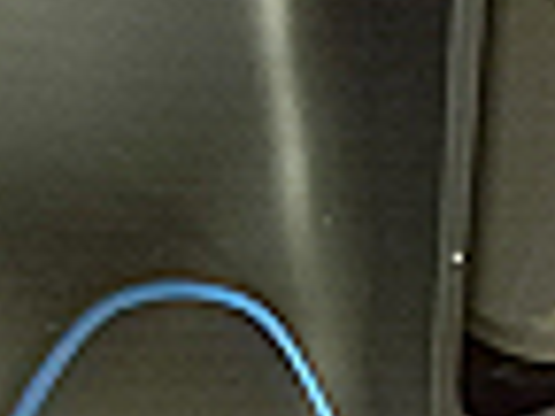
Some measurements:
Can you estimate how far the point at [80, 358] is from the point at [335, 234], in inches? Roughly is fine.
3 in.
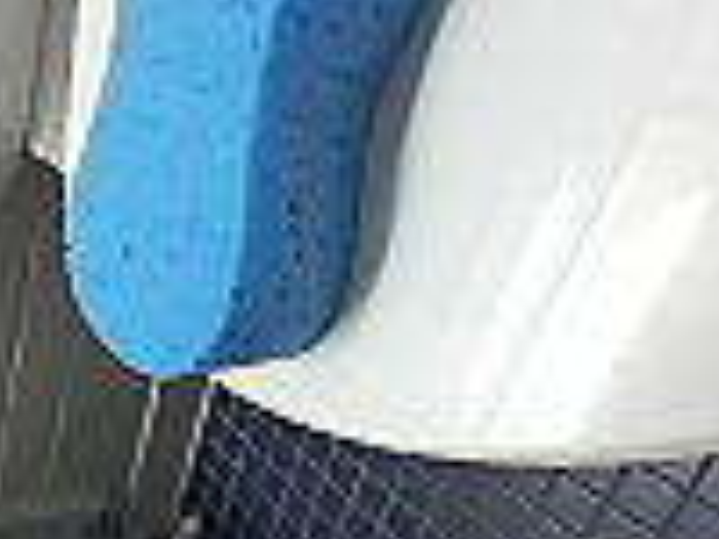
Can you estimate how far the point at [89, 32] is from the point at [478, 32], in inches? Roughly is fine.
12 in.
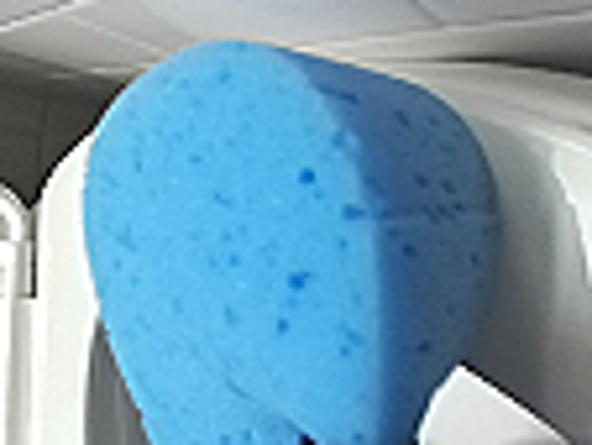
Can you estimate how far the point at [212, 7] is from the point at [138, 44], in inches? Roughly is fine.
4 in.
